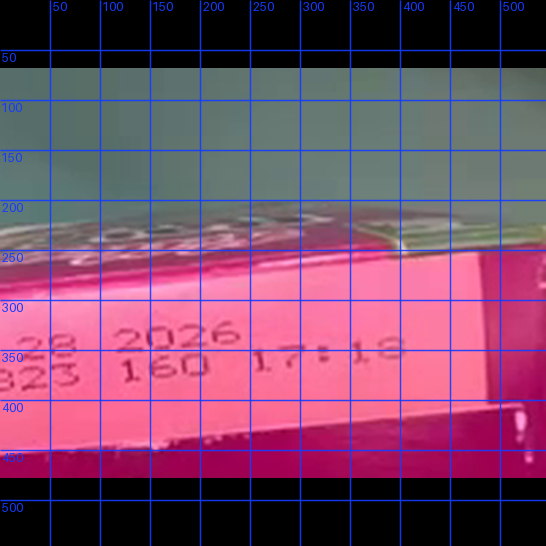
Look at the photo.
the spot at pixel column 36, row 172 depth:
21.1 cm.
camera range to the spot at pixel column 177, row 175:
22.1 cm.
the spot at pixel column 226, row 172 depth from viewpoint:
22.4 cm.
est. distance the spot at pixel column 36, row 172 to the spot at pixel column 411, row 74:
9.4 cm.
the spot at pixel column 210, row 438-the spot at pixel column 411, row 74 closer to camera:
The spot at pixel column 210, row 438.
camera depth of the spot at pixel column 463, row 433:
7.2 cm.
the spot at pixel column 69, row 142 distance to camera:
21.2 cm.
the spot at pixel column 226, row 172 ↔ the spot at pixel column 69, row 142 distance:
4.0 cm.
